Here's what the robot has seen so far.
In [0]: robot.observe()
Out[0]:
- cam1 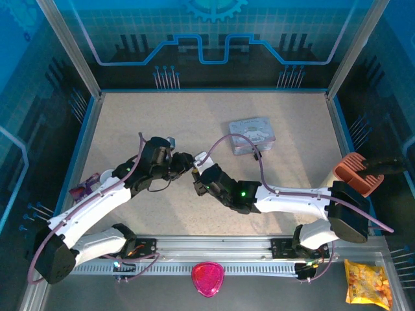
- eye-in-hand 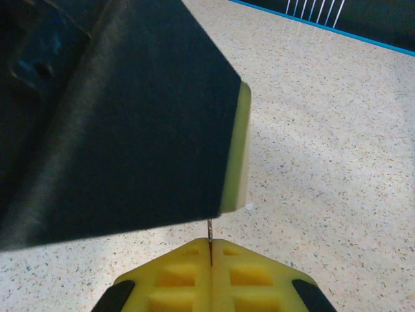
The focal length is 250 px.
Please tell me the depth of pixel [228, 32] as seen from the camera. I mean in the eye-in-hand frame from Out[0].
It's 514 mm away.
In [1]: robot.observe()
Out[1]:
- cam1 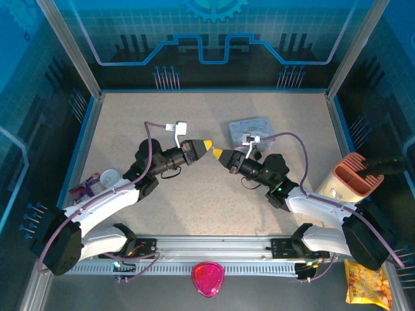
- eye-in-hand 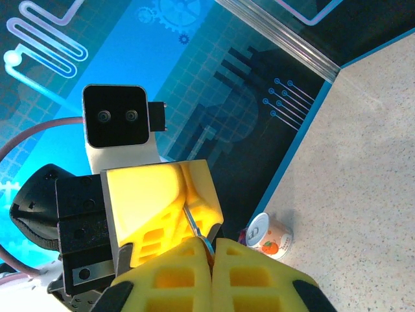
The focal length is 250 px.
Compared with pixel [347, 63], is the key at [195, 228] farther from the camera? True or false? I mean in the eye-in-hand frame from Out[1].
False
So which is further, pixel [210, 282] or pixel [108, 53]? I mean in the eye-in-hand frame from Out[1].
That would be pixel [108, 53].
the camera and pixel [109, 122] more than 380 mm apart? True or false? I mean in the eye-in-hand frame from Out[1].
False
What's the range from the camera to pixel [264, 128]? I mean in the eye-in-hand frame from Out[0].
Pixel [264, 128] sits about 357 mm away.
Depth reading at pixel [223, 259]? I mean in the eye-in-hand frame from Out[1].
Close to 74 mm.
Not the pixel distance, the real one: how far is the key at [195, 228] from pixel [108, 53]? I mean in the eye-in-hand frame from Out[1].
Best guess: 709 mm.
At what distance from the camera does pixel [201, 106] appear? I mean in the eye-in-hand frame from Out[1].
Roughly 727 mm.
